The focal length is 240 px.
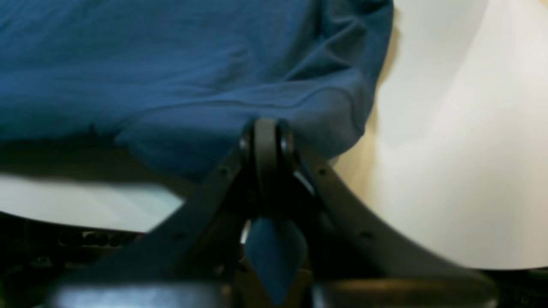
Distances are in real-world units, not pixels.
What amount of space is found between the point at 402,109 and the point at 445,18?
4.92 inches

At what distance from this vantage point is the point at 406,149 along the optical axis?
0.22m

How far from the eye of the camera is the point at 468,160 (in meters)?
0.22

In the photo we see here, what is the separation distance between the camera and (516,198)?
0.712 feet

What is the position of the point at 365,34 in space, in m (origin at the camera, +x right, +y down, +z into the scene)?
(0.084, -0.110, 0.214)

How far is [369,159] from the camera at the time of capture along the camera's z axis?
0.21 meters

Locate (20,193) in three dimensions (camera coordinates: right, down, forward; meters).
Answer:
(-0.198, 0.031, 0.180)

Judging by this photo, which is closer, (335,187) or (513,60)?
(335,187)

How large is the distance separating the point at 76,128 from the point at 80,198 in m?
0.06

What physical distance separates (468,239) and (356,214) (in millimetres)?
214

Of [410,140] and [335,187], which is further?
[410,140]

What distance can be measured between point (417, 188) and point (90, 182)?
0.908ft

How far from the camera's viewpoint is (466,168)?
0.22 metres

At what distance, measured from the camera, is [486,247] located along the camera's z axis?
20.5cm

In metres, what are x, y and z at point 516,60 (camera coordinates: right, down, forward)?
(0.262, -0.102, 0.249)

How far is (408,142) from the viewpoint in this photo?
0.718 ft

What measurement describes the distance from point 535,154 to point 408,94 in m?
0.14

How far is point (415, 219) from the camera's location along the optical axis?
204mm

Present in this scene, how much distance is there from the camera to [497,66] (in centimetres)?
24.5

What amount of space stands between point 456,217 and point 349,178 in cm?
10.3

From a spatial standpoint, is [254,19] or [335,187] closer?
[335,187]
